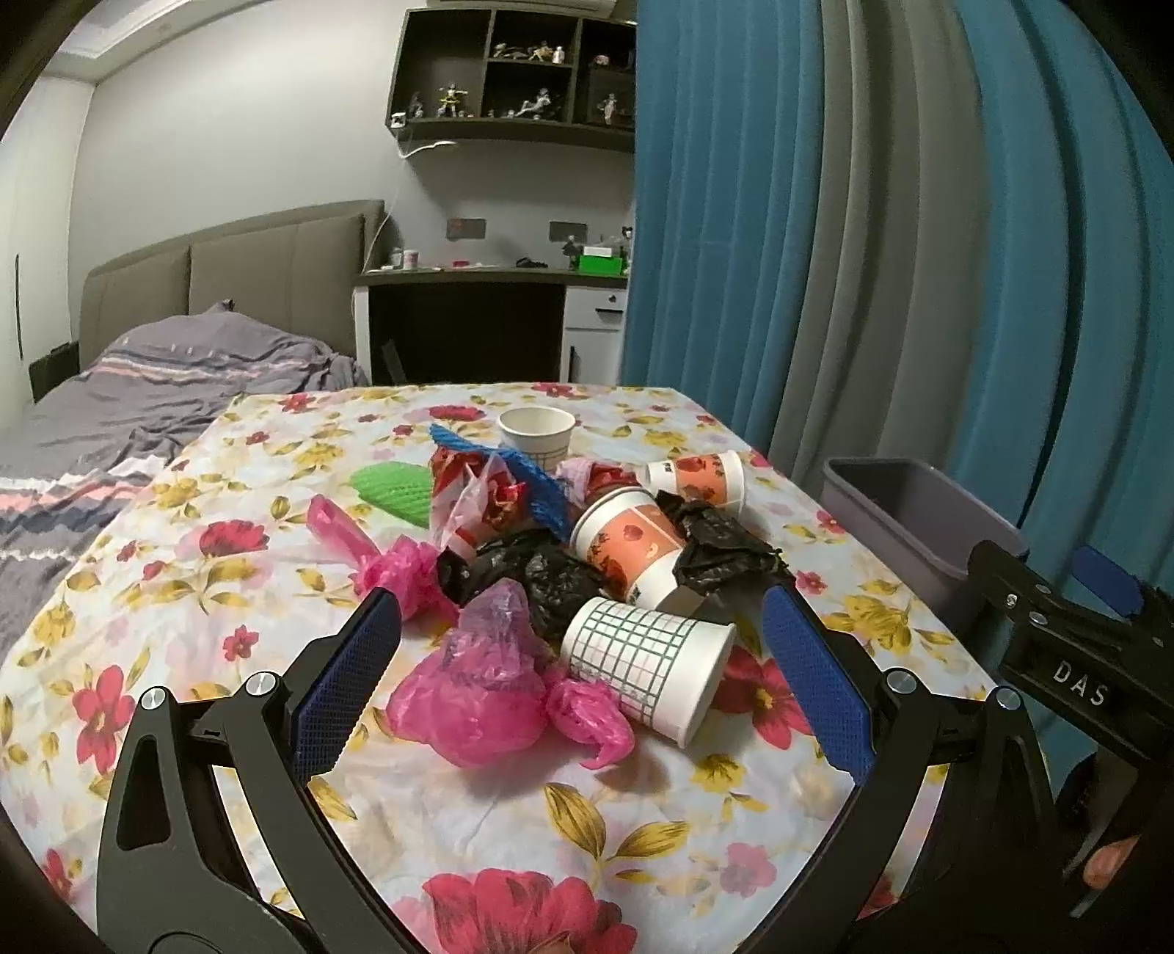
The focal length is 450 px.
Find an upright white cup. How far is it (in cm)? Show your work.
Location: (536, 437)
Endpoints: (499, 429), (570, 442)
Apparent span = sqrt((570 - 499)^2 + (442 - 429)^2) = 72 px
Real span: about 6.1 cm
Depth = focal length * real span / apparent span = 450 * 6.1 / 72 = 38.1 cm
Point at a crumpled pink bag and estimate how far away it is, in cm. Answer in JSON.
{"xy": [492, 690], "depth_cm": 17.2}
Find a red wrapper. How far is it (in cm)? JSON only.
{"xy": [478, 492], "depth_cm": 29.3}
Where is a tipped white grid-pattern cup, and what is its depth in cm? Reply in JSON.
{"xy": [646, 665], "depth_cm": 19.3}
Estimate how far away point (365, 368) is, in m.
1.387
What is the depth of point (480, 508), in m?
0.285
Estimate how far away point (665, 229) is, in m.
1.137
